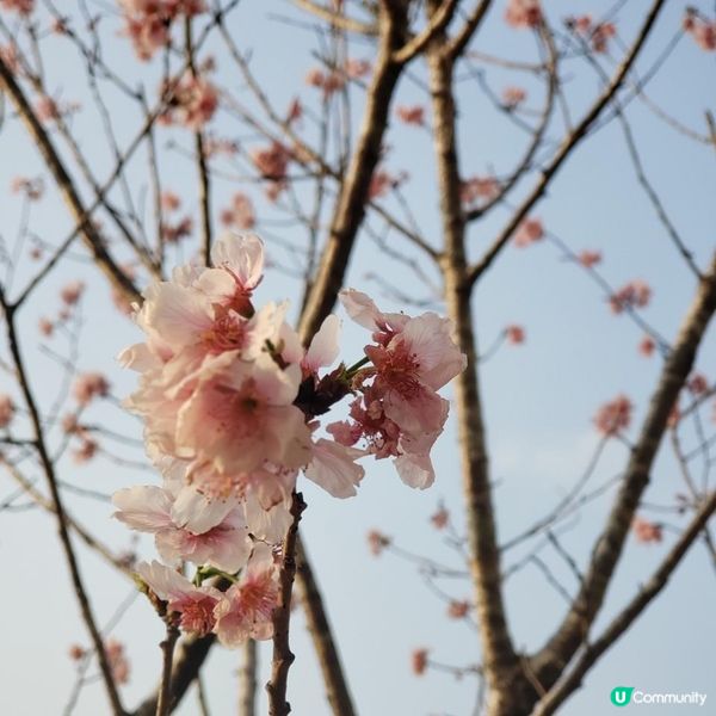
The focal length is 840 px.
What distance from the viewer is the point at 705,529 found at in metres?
2.58

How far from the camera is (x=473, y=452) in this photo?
122 inches

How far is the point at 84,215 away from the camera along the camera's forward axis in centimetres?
274

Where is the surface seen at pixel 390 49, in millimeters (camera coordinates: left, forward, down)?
(-97, 2479, -909)

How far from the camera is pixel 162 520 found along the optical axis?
1.01 metres

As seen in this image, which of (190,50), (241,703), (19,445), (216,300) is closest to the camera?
(216,300)

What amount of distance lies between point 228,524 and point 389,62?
1842 mm

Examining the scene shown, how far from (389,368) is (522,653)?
6.51 feet

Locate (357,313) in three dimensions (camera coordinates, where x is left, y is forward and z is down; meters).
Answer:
(0.00, 0.98, -0.05)

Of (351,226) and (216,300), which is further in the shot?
(351,226)

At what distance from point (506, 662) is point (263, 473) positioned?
2.25 metres

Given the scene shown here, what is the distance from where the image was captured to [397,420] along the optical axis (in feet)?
2.99

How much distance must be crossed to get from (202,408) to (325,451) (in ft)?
0.58

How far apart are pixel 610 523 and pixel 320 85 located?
292cm

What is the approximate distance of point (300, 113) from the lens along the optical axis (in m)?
4.90

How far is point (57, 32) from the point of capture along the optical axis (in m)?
3.43

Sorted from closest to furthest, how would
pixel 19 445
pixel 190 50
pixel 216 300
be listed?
pixel 216 300, pixel 19 445, pixel 190 50

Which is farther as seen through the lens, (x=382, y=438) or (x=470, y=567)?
(x=470, y=567)

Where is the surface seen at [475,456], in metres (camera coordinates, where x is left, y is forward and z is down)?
(-0.43, 3.09, 0.36)

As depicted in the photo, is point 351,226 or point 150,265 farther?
point 150,265

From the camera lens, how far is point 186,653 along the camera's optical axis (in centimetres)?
225

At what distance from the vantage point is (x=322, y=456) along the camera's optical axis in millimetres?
881

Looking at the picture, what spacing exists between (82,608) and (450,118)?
8.16ft
